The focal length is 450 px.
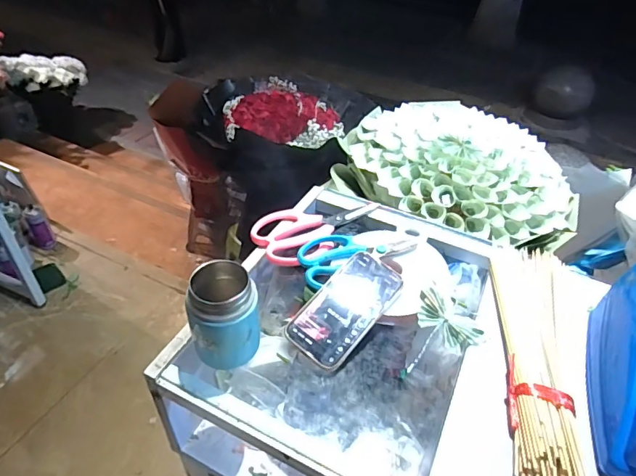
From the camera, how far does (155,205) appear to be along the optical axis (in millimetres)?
2206

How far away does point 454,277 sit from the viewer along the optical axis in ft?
2.076

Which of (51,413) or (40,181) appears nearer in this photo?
(51,413)

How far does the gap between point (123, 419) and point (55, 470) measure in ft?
0.585

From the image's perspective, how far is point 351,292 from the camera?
0.527 meters

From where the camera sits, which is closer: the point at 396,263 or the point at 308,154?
the point at 396,263

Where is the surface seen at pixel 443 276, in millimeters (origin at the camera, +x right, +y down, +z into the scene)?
(155, 48, 557)

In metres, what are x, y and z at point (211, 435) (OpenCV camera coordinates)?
(-0.140, 0.260, 0.589)

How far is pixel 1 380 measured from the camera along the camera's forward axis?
126.0cm

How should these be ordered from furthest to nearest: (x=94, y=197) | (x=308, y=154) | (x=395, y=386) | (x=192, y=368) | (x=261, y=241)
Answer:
(x=94, y=197) > (x=308, y=154) > (x=261, y=241) > (x=192, y=368) > (x=395, y=386)

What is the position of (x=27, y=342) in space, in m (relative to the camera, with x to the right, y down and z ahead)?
(-0.878, 0.316, 1.360)

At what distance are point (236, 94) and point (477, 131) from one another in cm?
74.4

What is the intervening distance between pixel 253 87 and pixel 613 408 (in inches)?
48.17

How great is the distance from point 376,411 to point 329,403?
0.048m

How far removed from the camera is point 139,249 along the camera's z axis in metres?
1.816

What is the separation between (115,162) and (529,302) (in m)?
2.626

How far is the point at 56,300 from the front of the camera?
4.834 ft

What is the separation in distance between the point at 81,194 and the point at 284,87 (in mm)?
1322

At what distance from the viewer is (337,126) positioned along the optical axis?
127.9 centimetres

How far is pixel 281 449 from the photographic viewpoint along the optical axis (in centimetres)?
42.5

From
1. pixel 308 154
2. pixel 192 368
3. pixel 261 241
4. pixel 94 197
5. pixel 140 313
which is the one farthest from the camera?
pixel 94 197

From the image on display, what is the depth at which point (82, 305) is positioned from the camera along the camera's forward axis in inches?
57.83

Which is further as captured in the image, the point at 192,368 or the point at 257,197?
the point at 257,197
